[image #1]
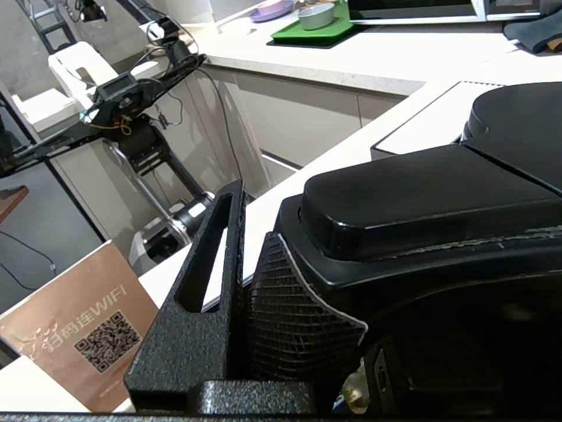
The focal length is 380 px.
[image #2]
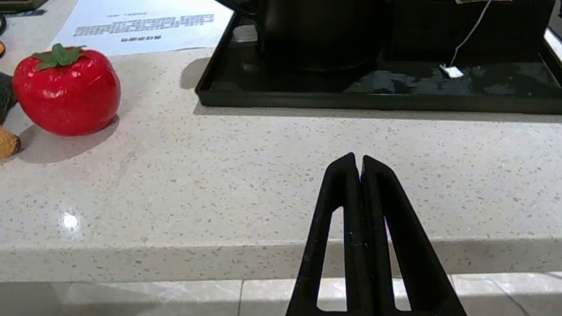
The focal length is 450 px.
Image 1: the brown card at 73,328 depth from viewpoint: 0.31 metres
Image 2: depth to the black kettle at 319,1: 0.44 metres
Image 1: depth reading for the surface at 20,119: 1.38 metres
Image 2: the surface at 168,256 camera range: 0.31 metres
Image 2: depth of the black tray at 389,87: 0.44 metres
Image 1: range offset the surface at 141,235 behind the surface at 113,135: 0.52 metres
